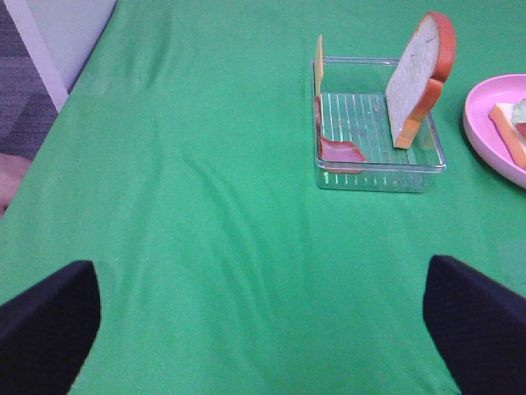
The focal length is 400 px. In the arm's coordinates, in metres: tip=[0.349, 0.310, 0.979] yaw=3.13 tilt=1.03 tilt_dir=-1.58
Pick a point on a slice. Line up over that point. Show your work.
Slice: pixel (413, 90)
Where the gripper would land: below the image
Error right in the image ≈ 0.175 m
Error up in the image ≈ 0.313 m
Image right, in the arm's axes = (cos(yaw), sin(yaw)) = (cos(3.13), sin(3.13)) = (-1.000, 0.012)
Image up, in the arm's axes = (-sin(yaw), cos(yaw)) = (-0.012, -1.000)
Move = error right × image right + error up × image up = 0.175 × (-1.000, 0.012) + 0.313 × (-0.012, -1.000) = (-0.179, -0.311) m
Goal = tip + move = (0.349, 0.310) + (-0.179, -0.311) = (0.170, -0.001) m
Distance to move = √((-0.179)² + (-0.311)²) = 0.359 m
Already lined up (within 0.02 m)? 0.359 ≥ 0.02, so no
